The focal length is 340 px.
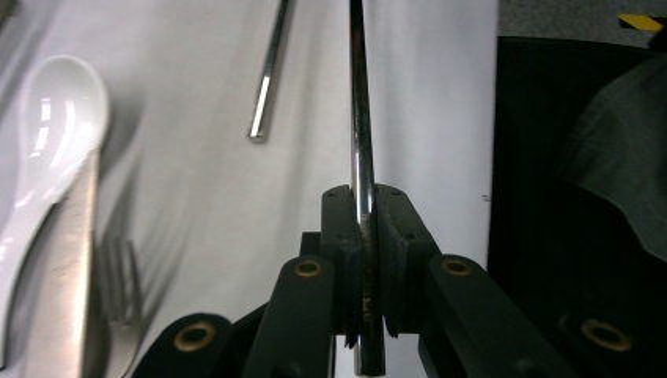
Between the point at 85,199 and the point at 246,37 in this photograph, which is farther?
the point at 246,37

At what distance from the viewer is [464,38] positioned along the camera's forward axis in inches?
6.85

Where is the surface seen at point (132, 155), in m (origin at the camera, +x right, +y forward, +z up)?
(-0.096, 0.163, 0.016)

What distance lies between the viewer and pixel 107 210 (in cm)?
15.5

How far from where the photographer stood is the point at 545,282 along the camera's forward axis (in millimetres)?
195

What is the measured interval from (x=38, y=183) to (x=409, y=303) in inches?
6.56

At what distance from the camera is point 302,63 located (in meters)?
0.174

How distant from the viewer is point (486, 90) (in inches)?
6.47

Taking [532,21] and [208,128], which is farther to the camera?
[532,21]

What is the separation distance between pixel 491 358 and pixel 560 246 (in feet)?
0.616

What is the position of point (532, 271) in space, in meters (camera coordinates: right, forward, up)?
(0.116, 0.197, -0.048)

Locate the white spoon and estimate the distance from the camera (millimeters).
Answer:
(49,133), 155 millimeters

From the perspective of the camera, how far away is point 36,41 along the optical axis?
186 millimetres

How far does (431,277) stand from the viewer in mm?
68

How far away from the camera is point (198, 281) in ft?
0.473

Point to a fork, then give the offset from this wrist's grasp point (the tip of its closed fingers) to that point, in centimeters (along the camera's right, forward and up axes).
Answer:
(118, 279), offset (-10.2, 3.2, -3.1)

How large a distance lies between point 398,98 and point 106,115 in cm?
13.5

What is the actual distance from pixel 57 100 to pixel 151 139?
0.043 meters

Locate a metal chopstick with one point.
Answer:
(359,118)

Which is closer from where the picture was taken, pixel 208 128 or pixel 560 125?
pixel 208 128
